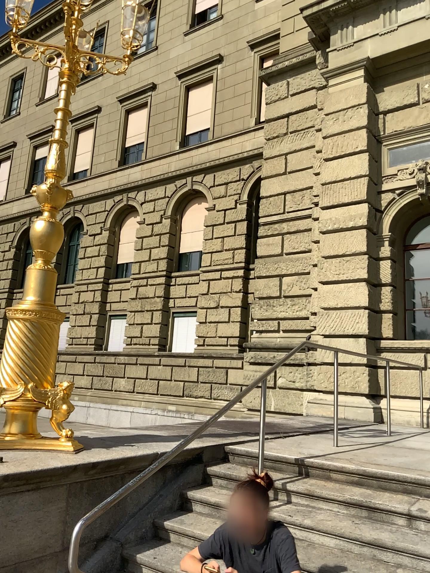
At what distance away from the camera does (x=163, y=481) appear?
3801mm

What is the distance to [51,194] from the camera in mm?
3672

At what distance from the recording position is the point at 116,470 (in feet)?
11.3

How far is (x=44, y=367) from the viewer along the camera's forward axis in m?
3.48

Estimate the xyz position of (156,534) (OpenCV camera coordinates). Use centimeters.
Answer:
(-42, 185, 346)

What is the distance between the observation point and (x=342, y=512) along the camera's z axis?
324 centimetres

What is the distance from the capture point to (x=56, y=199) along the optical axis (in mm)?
3664

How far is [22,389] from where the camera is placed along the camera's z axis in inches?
132

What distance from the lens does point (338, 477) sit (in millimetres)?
3713

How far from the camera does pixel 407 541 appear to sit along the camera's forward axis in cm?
286

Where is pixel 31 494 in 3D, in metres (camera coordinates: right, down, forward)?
(-1.09, 1.28, 2.85)

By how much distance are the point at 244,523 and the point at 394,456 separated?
7.59ft

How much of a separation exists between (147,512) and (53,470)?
35.8 inches

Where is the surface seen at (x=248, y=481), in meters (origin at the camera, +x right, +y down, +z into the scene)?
(0.16, 0.96, 2.27)
